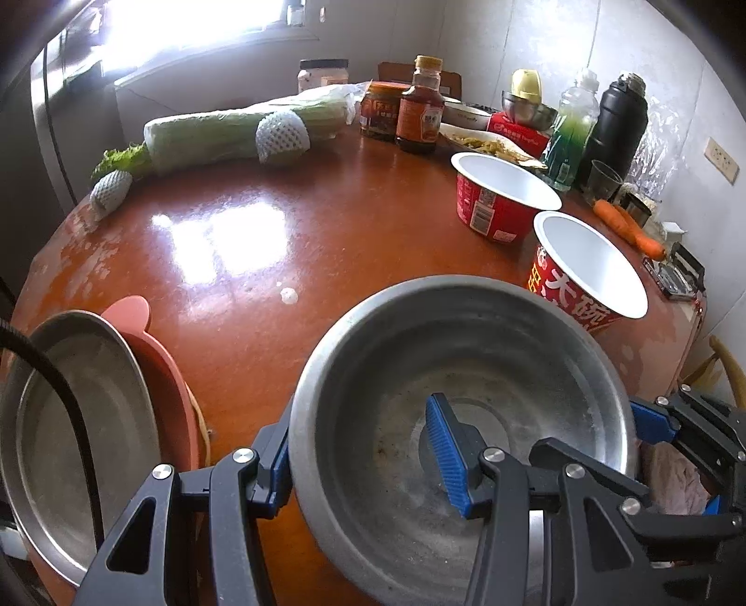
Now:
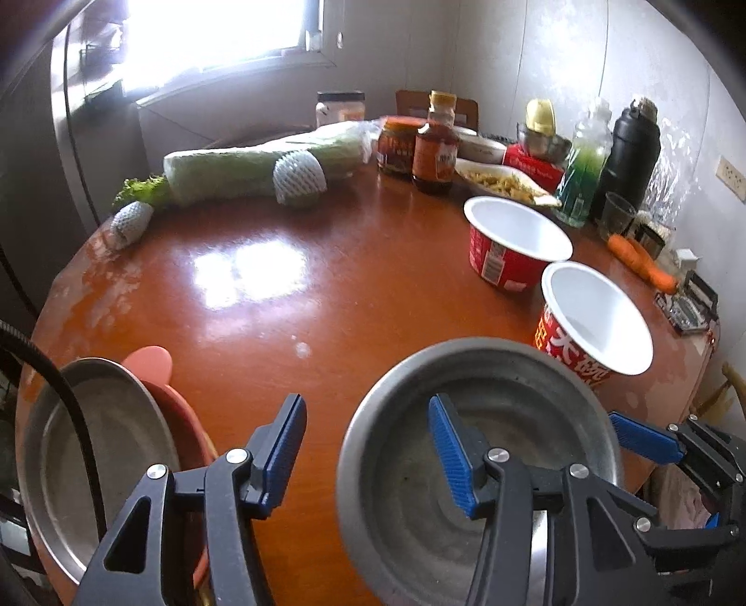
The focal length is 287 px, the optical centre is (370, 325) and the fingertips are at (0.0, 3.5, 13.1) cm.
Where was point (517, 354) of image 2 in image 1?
[510, 296]
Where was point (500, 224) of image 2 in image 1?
[488, 175]
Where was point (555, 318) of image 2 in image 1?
[550, 258]
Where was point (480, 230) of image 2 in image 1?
[468, 178]
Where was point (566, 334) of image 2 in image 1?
[562, 275]
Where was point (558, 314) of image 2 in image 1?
[553, 254]
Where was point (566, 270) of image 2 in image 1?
[557, 218]
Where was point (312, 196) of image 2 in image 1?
[295, 154]
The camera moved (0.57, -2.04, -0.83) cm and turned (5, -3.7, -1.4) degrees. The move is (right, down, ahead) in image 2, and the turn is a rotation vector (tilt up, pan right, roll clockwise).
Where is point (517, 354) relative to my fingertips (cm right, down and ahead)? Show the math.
Match in image 1: (510, 296)
Lens distortion: too large to triangulate
Depth by eye ≈ 14.1 cm
Right of the camera ≈ 8.0 cm
Down from the camera ≈ 1.6 cm
From the fingertips = (right, down, depth) − fingertips = (8.0, 1.6, 14.1) − (0.0, 3.5, 13.1) = (8.0, -1.9, 1.0) cm
Would closing now pinch that exact spot? no
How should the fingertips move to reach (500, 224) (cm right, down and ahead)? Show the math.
Match in image 1: (488, 175)
Lens distortion: too large to triangulate
Depth by eye ≈ 26.2 cm
Right of the camera ≈ 13.5 cm
Down from the camera ≈ -10.4 cm
From the fingertips = (right, down, depth) − fingertips = (13.5, -10.4, 26.2) − (0.0, 3.5, 13.1) = (13.5, -13.9, 13.1) cm
Would closing now pinch that exact spot? no
